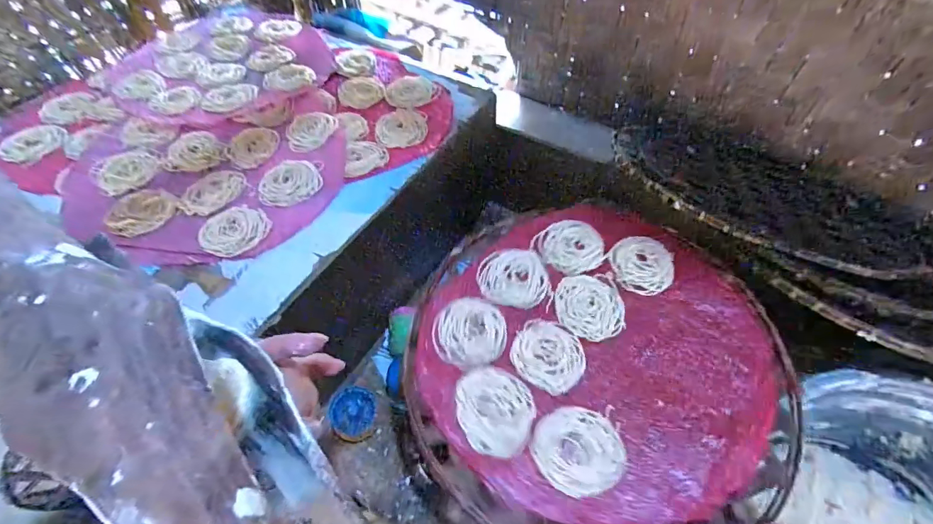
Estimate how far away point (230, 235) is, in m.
0.50
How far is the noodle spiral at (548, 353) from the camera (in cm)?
44.5
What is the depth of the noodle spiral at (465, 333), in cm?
45.7
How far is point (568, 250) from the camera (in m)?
0.52
